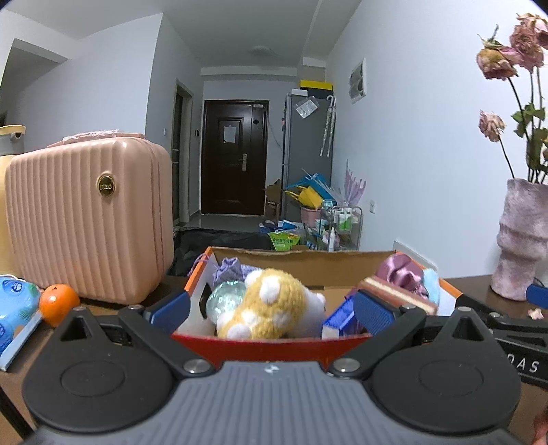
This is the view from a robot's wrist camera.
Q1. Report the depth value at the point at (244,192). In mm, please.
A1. 4657

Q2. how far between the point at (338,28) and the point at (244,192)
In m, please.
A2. 3.221

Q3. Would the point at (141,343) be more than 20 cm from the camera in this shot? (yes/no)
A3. no

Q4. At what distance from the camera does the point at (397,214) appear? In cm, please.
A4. 134.5

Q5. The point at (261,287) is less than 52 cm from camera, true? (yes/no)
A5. yes

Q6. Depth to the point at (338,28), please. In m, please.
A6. 2.110

